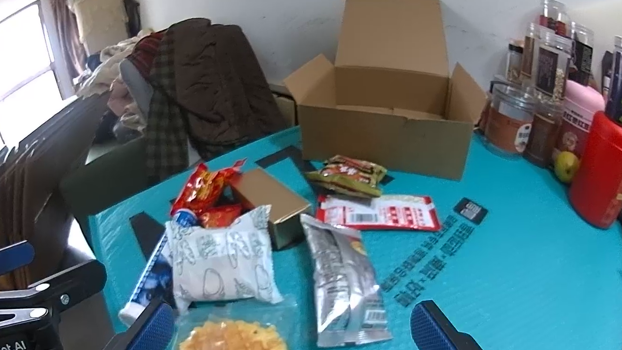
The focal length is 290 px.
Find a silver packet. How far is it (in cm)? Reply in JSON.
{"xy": [351, 316], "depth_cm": 19.8}
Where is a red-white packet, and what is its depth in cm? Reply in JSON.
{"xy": [388, 212], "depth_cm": 30.2}
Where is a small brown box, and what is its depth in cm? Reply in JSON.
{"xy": [252, 187], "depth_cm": 31.3}
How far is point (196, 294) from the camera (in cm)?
22.6
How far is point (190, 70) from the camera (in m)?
0.755
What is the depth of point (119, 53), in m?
1.499
